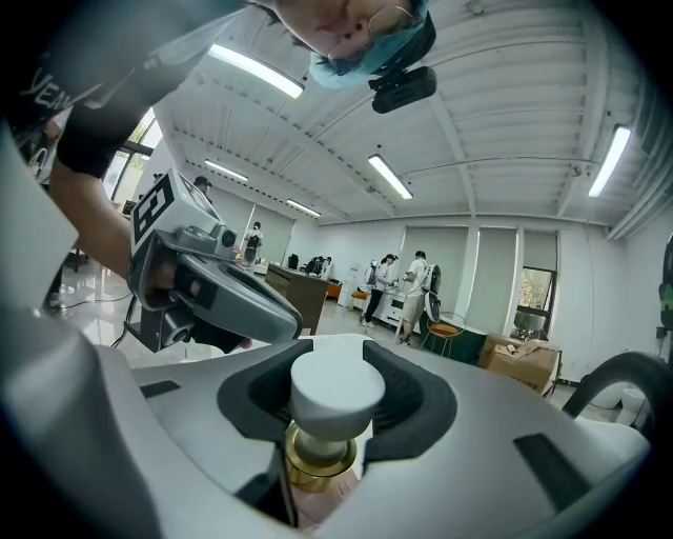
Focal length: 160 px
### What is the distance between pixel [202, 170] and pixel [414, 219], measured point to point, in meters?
Approximately 6.51 m

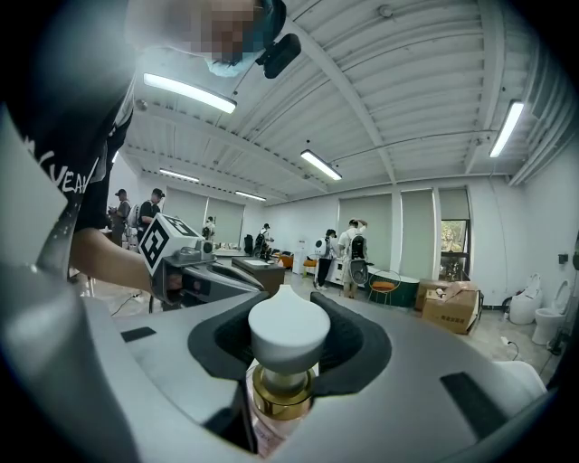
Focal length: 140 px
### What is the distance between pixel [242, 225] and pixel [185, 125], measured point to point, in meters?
Approximately 3.87 m

